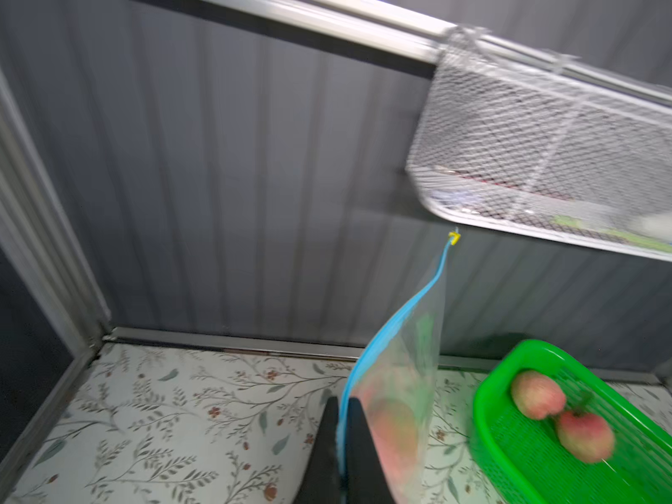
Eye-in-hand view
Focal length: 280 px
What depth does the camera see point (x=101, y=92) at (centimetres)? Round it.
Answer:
It's roughly 29 centimetres from the lens.
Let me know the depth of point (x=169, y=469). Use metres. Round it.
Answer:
Close to 0.36 metres.
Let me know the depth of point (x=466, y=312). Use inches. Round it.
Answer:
19 inches, roughly.
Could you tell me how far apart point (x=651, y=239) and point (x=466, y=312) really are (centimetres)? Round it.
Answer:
About 26 centimetres apart.
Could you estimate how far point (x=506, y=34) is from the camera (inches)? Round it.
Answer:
Approximately 10 inches.
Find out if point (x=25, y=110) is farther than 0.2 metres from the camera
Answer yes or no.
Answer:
Yes.
